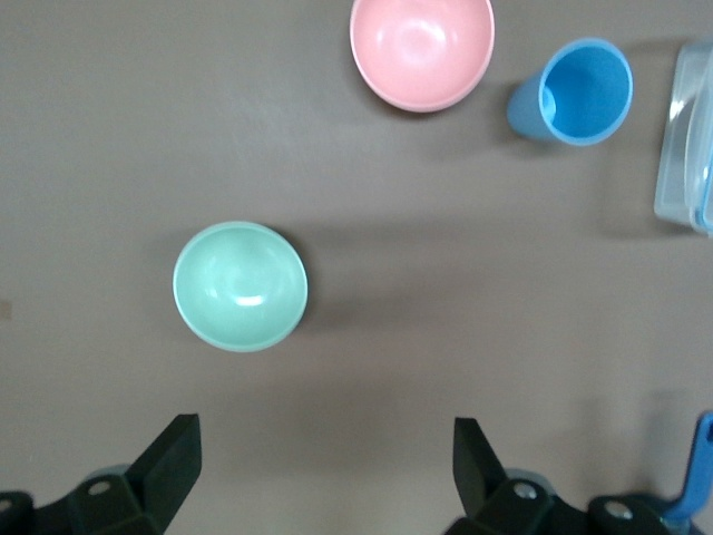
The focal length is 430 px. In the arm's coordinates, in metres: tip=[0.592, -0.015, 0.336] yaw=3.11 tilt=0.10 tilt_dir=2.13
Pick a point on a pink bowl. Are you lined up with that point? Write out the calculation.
Pink bowl: at (421, 50)
Spot straight below the gripper: (330, 263)
Error right in the image: about 0.098 m
Error up in the image: about 0.224 m
Image right, in the arm's axes = (cos(yaw), sin(yaw)) = (cos(3.11), sin(3.11)) = (-1.000, 0.032)
Image up, in the arm's axes = (-sin(yaw), cos(yaw)) = (-0.032, -1.000)
Move = error right * image right + error up * image up = 0.098 * (-1.000, 0.032) + 0.224 * (-0.032, -1.000) = (-0.105, -0.221) m
Goal = tip + move = (0.592, -0.015) + (-0.105, -0.221) = (0.487, -0.236) m
Length of the move = sqrt((-0.105)^2 + (-0.221)^2) = 0.245 m
Lined up (within 0.02 m)? 0.245 >= 0.02, so no
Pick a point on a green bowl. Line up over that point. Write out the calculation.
Green bowl: at (238, 273)
Spot straight below the gripper: (330, 263)
Error right in the image: about -0.104 m
Error up in the image: about -0.006 m
Image right, in the arm's axes = (cos(yaw), sin(yaw)) = (cos(3.11), sin(3.11)) = (-1.000, 0.032)
Image up, in the arm's axes = (-sin(yaw), cos(yaw)) = (-0.032, -1.000)
Move = error right * image right + error up * image up = -0.104 * (-1.000, 0.032) + (-0.006) * (-0.032, -1.000) = (0.104, 0.003) m
Goal = tip + move = (0.592, -0.015) + (0.104, 0.003) = (0.696, -0.012) m
Length of the move = sqrt(0.104^2 + 0.003^2) = 0.104 m
Lined up to begin with (within 0.02 m)? 0.104 >= 0.02, so no
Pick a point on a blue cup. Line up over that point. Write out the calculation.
Blue cup: at (575, 103)
Spot straight below the gripper: (330, 263)
Error right in the image: about 0.255 m
Error up in the image: about 0.169 m
Image right, in the arm's axes = (cos(yaw), sin(yaw)) = (cos(3.11), sin(3.11)) = (-1.000, 0.032)
Image up, in the arm's axes = (-sin(yaw), cos(yaw)) = (-0.032, -1.000)
Move = error right * image right + error up * image up = 0.255 * (-1.000, 0.032) + 0.169 * (-0.032, -1.000) = (-0.260, -0.161) m
Goal = tip + move = (0.592, -0.015) + (-0.260, -0.161) = (0.332, -0.176) m
Length of the move = sqrt((-0.260)^2 + (-0.161)^2) = 0.306 m
Lined up to begin with (within 0.02 m)? 0.306 >= 0.02, so no
